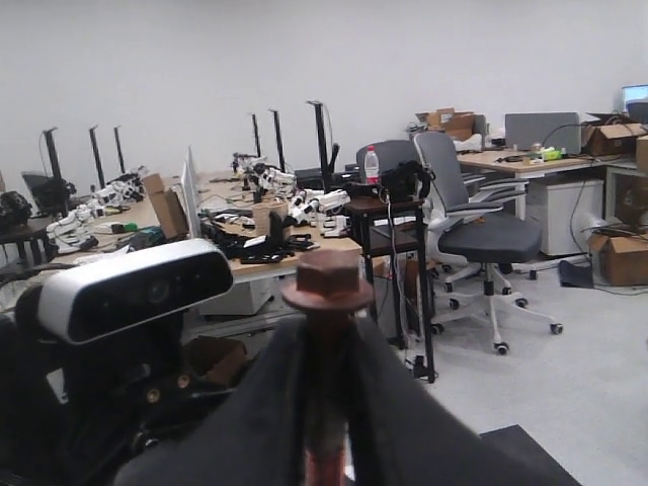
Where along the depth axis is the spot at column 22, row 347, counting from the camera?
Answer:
20.6 centimeters or so.
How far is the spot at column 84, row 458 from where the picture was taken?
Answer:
Roughly 19.9 centimeters from the viewpoint.
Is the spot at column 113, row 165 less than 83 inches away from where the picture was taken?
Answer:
No.
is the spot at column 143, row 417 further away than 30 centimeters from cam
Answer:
No.
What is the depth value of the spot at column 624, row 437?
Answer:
The camera is 176.9 centimeters from the spot at column 624, row 437.
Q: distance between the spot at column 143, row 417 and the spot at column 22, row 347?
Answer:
It's about 6.2 centimeters.
